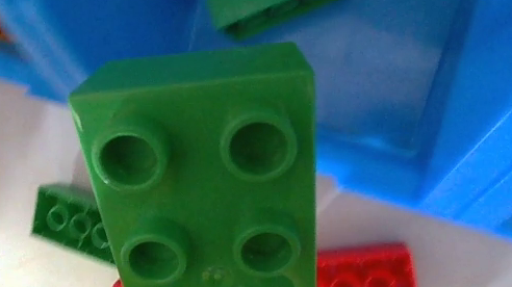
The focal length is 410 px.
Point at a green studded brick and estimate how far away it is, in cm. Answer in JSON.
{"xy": [199, 144], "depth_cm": 5.9}
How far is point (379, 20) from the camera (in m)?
0.19
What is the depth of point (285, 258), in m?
0.07
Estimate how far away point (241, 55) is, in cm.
6.4
